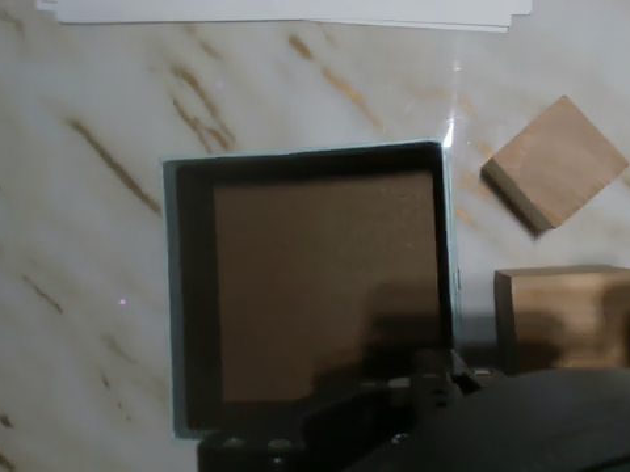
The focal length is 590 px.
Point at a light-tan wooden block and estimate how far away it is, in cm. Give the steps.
Position in the image: (559, 163)
Edge pixels: (523, 131), (585, 202)
Size in the image = √((585 - 523)² + (202 - 131)²) = 94 px
Physical size ≈ 4.7 cm
Distance = focal length · physical size / size in the image = 590 · 4.7 / 94 = 29.5 cm
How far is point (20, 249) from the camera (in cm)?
39.1
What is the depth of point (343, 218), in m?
0.362
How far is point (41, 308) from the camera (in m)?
0.390
